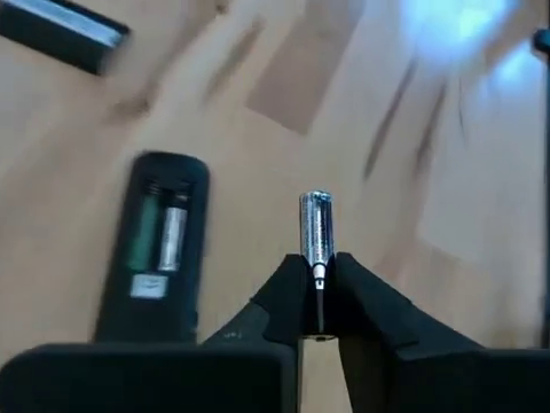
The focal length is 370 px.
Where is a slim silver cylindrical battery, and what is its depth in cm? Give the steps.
Position in the image: (172, 239)
Edges: (168, 271), (177, 207)
Span in the image = √((177 - 168)² + (271 - 207)²) = 65 px
Physical span ≈ 3.3 cm
Depth = focal length · physical span / span in the image = 370 · 3.3 / 65 = 18.8 cm
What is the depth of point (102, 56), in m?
0.216
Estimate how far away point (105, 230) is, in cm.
18.8
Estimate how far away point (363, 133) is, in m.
0.266
